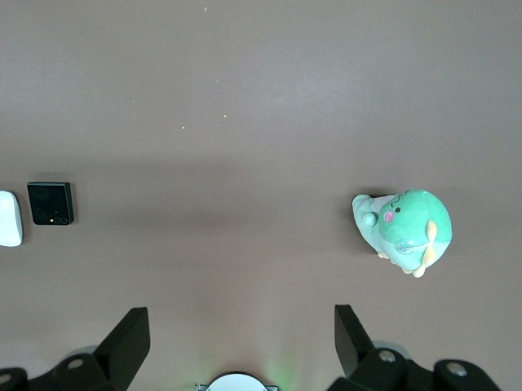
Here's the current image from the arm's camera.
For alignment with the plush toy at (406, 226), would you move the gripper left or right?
Right
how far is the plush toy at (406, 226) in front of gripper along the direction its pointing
Approximately 29.0 centimetres
